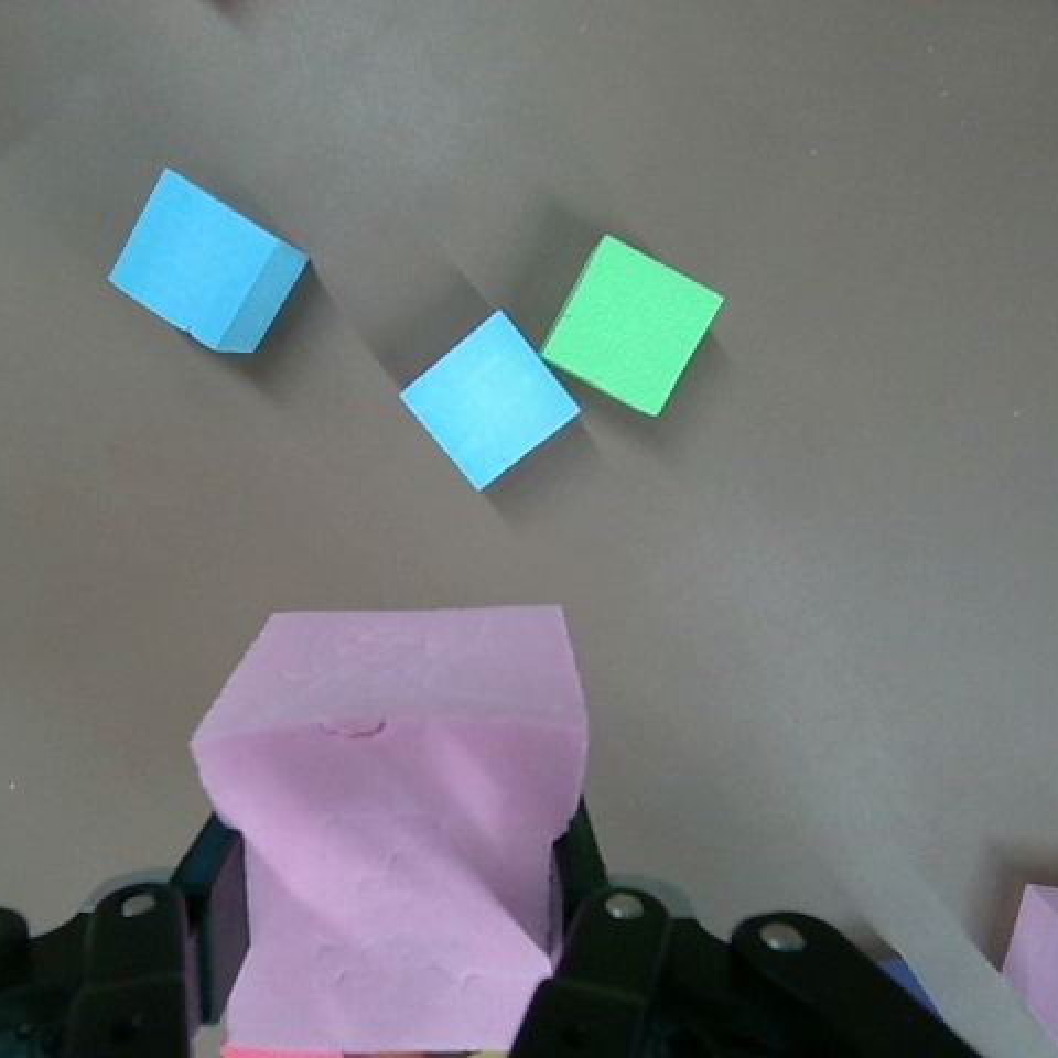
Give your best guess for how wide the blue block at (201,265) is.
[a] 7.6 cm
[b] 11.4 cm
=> a
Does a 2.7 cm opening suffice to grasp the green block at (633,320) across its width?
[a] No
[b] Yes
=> a
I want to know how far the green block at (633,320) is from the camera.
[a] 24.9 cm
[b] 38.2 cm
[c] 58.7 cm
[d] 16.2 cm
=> b
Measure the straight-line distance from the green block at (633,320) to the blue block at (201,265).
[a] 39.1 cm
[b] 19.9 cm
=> b
